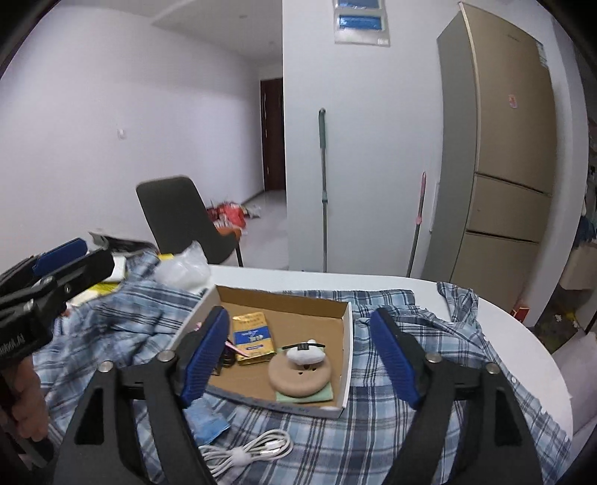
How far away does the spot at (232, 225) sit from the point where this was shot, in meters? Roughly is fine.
2.35 meters or so.
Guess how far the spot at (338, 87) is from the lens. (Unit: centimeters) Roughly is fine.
The camera is 107 centimeters from the spot at (338, 87).
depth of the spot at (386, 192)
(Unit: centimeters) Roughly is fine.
I'd estimate 127 centimeters.
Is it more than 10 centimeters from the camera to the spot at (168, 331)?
yes
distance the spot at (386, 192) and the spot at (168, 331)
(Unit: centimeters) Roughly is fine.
Around 130 centimeters, point to point.
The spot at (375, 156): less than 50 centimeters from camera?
no
